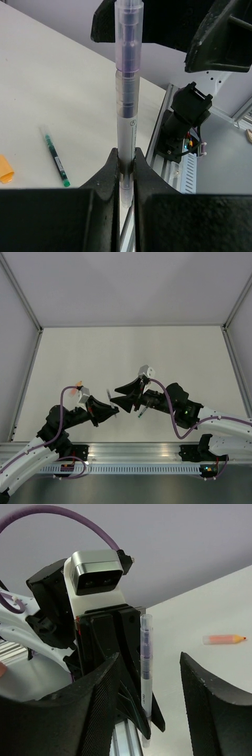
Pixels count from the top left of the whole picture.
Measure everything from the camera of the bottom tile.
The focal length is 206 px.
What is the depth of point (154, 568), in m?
0.683
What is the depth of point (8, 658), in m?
0.720
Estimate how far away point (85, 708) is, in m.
0.073
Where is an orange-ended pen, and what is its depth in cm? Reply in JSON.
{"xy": [224, 639], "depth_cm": 50.6}
